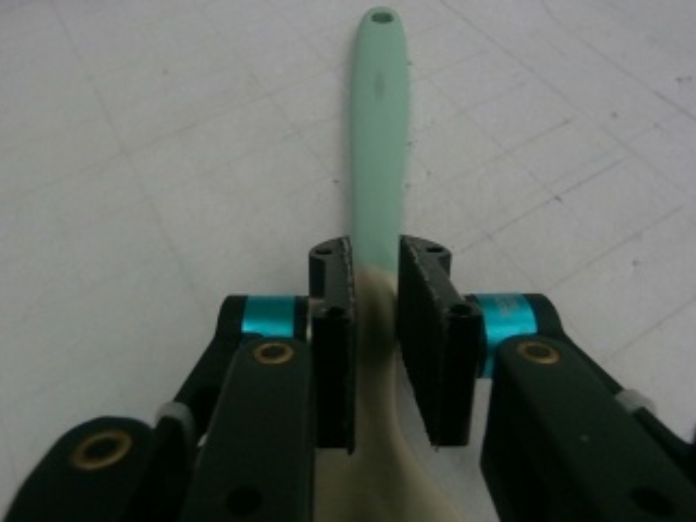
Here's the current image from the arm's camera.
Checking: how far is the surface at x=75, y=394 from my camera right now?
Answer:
about 102 millimetres
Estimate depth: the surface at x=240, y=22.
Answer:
about 172 millimetres
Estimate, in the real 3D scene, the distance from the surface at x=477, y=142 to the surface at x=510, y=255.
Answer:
about 39 millimetres
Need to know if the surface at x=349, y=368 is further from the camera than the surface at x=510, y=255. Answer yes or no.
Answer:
no
